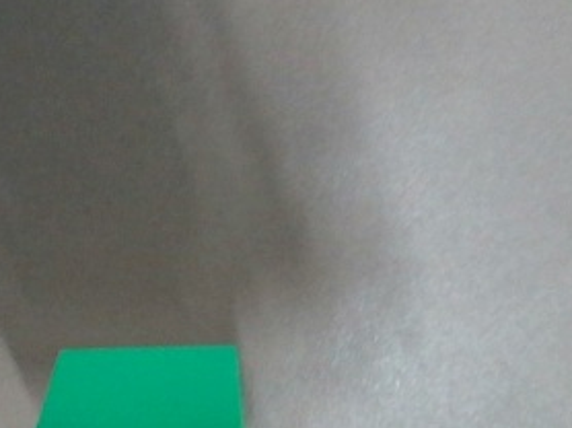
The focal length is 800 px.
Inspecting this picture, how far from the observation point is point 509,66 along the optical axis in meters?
0.172

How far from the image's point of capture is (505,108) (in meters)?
0.174

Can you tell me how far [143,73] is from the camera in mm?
168

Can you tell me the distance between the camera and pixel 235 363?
15.7 cm

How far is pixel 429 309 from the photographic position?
183 mm

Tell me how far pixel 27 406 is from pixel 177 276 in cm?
4.8

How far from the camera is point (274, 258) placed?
17.8cm

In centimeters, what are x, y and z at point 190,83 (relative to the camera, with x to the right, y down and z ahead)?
(-2.1, -2.8, 16.9)

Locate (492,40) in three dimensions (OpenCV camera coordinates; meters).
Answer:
(0.043, -0.037, 0.171)

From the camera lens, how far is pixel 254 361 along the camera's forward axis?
0.183 meters

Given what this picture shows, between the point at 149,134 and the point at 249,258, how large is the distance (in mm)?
35

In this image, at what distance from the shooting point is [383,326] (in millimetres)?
183

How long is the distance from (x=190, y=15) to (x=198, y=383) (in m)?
0.076

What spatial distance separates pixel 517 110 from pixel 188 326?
0.282 ft

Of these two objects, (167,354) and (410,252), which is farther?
(410,252)

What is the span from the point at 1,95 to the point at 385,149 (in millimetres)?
84

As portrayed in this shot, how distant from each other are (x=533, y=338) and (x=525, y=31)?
0.068 metres

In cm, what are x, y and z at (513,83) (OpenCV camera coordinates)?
(4.8, -2.8, 17.3)

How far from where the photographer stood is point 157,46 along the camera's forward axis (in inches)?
6.59

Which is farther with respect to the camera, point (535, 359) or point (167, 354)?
point (535, 359)
